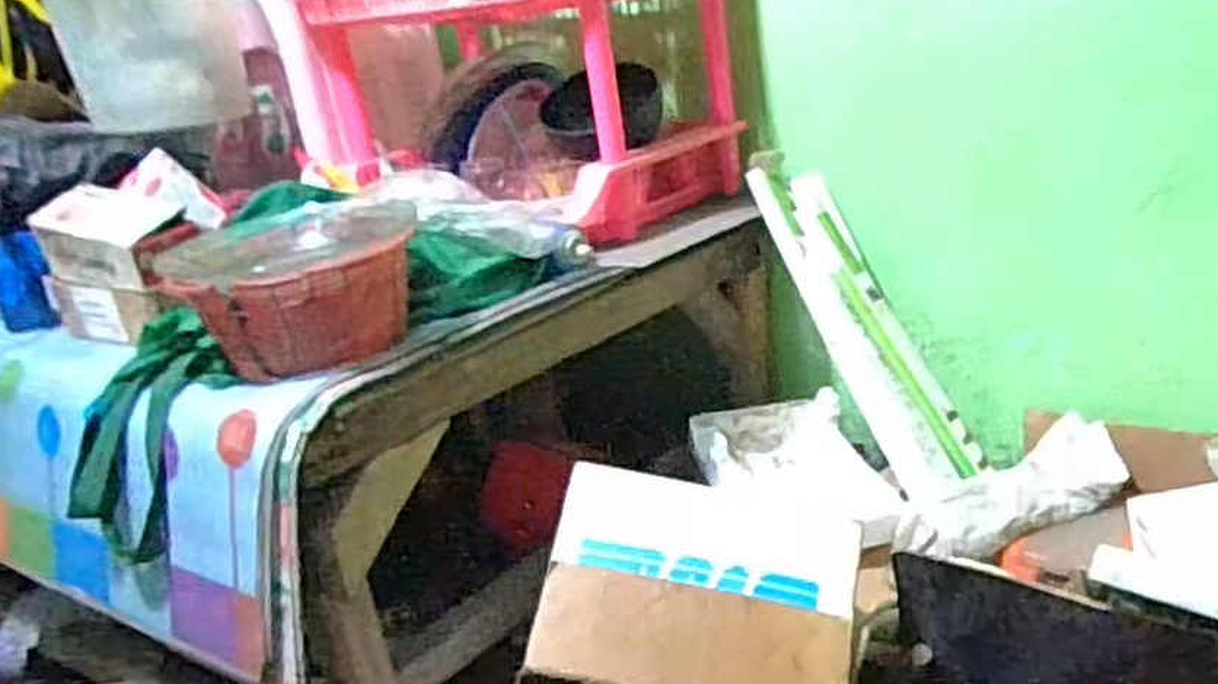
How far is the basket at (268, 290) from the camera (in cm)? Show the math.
Edge pixels: (158, 287), (416, 218)
Actual size ~ 24.0 cm
Size in pixels = sqrt((416 - 158)**2 + (287 - 218)**2) = 267 px
Focal length ~ 980 px
Depth = focal length * actual size / size in pixels = 980 * 24.0 / 267 = 88.1 cm
